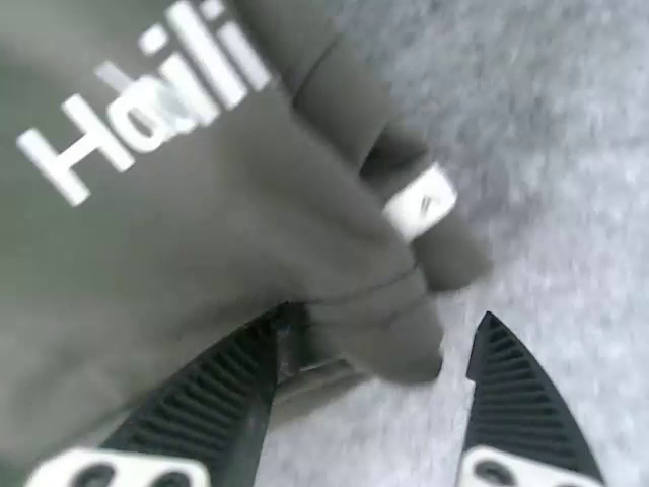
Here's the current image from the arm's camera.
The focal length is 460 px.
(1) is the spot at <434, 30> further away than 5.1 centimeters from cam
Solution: yes
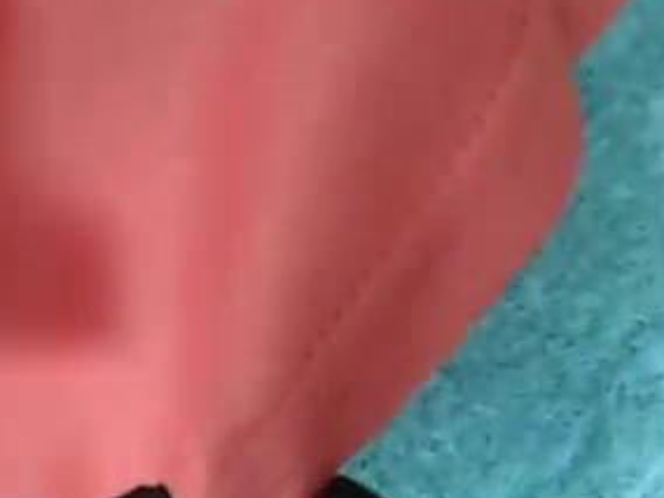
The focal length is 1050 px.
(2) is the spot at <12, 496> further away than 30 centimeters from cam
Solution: no
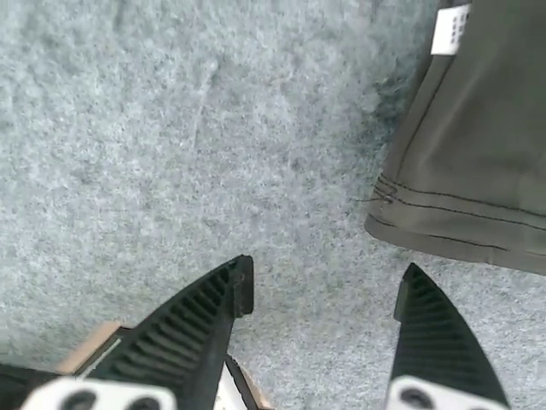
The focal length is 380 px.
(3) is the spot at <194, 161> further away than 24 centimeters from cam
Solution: no
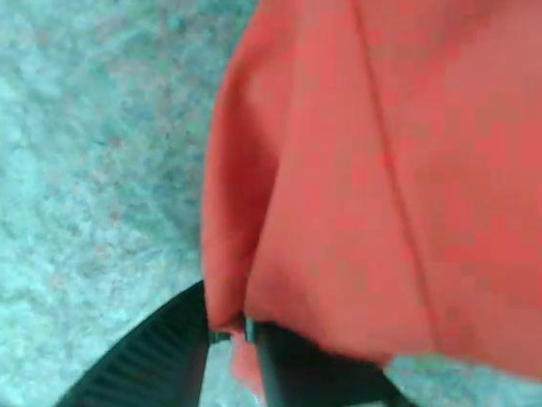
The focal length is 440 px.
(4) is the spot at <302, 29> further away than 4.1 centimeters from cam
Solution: yes
